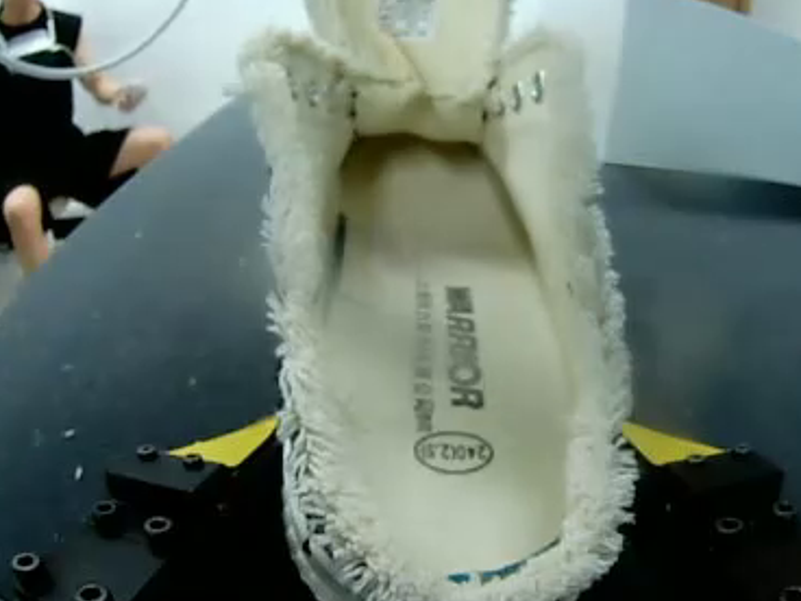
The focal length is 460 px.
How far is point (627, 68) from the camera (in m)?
0.299
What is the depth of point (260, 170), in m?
0.288
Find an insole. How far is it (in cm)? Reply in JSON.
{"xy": [445, 371], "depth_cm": 11.9}
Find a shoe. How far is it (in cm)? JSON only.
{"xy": [445, 303], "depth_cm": 13.7}
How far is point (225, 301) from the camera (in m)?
0.172
